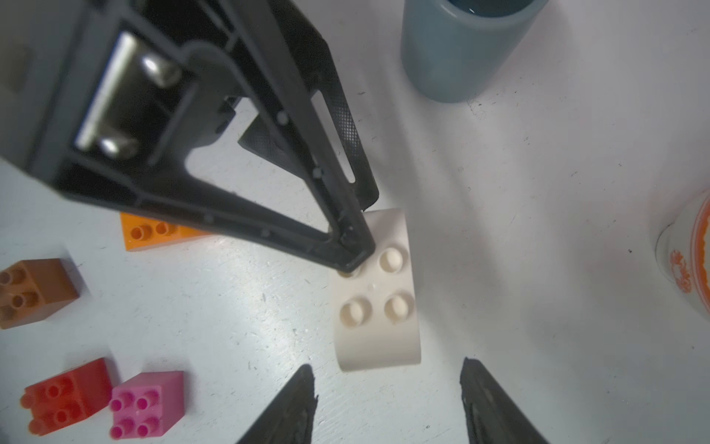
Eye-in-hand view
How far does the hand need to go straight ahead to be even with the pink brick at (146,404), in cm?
3.5cm
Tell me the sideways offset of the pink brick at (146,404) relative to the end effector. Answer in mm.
150mm left
